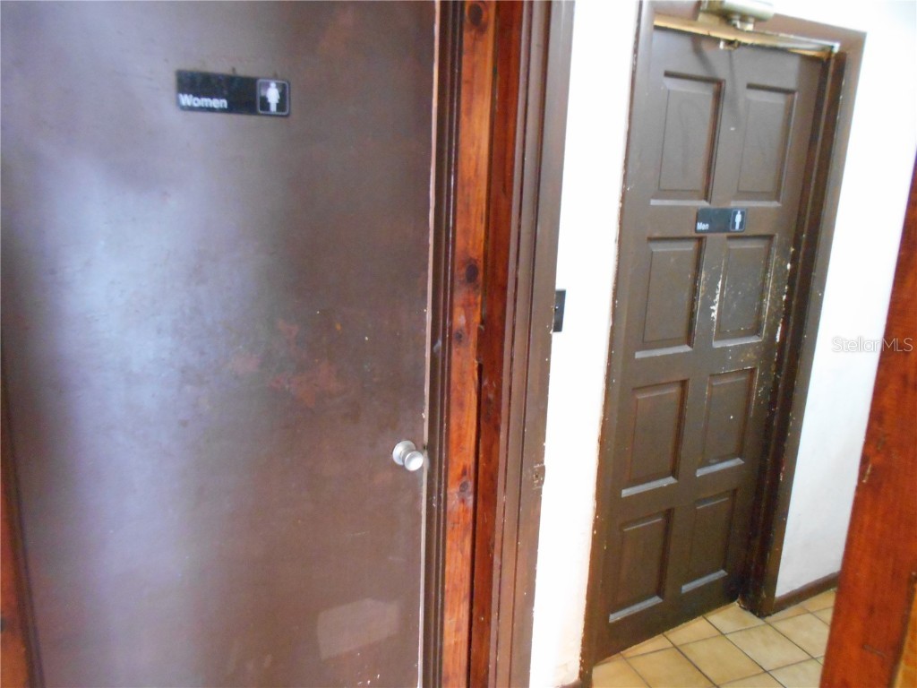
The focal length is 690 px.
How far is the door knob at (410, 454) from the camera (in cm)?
180.9
